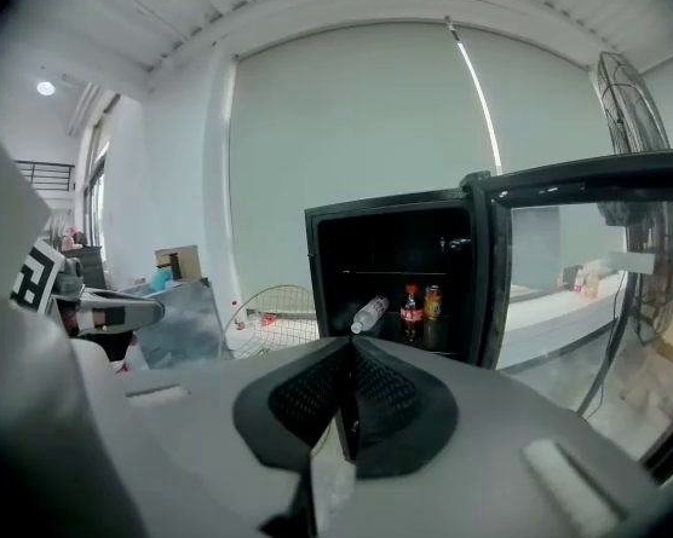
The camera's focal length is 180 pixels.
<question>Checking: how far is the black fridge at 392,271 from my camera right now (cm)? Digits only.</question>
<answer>64</answer>
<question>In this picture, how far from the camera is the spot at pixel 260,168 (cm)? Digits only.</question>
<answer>105</answer>
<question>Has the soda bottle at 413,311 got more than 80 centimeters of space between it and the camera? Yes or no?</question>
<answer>no</answer>
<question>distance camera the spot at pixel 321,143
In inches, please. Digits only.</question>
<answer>37</answer>
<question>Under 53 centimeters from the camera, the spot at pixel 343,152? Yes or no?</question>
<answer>no</answer>
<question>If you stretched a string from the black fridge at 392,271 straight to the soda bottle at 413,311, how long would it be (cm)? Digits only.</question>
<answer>21</answer>
